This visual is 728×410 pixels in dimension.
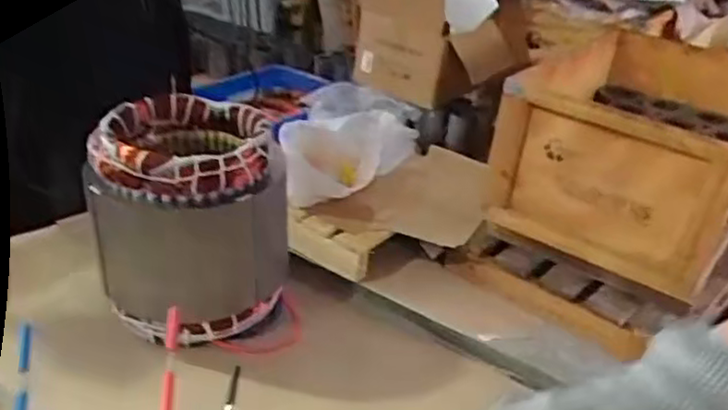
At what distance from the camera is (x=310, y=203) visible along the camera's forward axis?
6.076 ft

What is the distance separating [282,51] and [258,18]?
0.186 metres

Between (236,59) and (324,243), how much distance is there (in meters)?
0.805

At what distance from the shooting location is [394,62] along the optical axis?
87.92 inches

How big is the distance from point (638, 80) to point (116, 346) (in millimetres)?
2025

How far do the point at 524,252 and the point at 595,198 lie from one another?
1.050ft

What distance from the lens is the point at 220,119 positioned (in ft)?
1.938

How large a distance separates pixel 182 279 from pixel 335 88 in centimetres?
175.5

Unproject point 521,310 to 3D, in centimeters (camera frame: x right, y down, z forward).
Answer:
(38.8, 26.1, 174.6)

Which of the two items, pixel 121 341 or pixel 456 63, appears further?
pixel 456 63

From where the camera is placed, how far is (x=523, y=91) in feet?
5.605

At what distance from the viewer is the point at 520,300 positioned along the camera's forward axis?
1762mm

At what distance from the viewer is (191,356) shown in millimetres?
556

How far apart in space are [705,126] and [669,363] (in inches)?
82.54

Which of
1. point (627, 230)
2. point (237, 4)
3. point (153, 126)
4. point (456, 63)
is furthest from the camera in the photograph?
point (237, 4)

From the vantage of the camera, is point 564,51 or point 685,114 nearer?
point 685,114

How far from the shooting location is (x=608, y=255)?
171.4cm

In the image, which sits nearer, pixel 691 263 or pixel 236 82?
pixel 691 263

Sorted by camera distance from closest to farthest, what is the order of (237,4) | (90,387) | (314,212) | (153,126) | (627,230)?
(90,387), (153,126), (627,230), (314,212), (237,4)

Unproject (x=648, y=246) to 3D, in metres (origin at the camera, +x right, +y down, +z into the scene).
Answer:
(0.679, 0.098, 1.692)

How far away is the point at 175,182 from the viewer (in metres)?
0.496

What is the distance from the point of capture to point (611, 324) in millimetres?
1774

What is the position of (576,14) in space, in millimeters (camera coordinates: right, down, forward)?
(691, -619, 2298)
